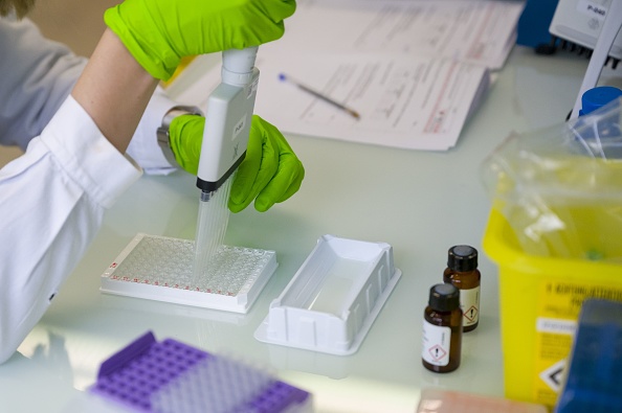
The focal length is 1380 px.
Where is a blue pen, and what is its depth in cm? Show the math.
Pixel: (319, 95)
Edges: (279, 74), (359, 116)
Size in the image = sqrt((359 - 279)^2 + (116 - 74)^2) = 90 px
Actual size: about 10.8 cm
Distance from the camera = focal length * actual size / size in the image = 1380 * 10.8 / 90 = 165.6 cm
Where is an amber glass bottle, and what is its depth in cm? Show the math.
Pixel: (442, 329)
Edges: (440, 372), (444, 283)
Size in the image = sqrt((444 - 440)^2 + (372 - 283)^2) = 89 px
Actual size: about 7.1 cm
Distance from the camera = focal length * actual size / size in the image = 1380 * 7.1 / 89 = 110.1 cm
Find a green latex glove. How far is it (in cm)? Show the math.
Pixel: (256, 168)
Edges: (169, 131), (300, 184)
Size in the image = sqrt((300 - 169)^2 + (184 - 131)^2) = 141 px
Actual size: about 13.8 cm
Distance from the camera = focal length * actual size / size in the image = 1380 * 13.8 / 141 = 135.1 cm
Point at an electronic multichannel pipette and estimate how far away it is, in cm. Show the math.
Pixel: (224, 147)
Edges: (195, 279), (243, 49)
Size in the image = sqrt((243 - 195)^2 + (279 - 49)^2) = 235 px
Actual size: about 20.4 cm
Distance from the camera = focal length * actual size / size in the image = 1380 * 20.4 / 235 = 119.8 cm
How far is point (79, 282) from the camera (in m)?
1.276
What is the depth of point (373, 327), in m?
1.191
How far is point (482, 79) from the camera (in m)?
1.592
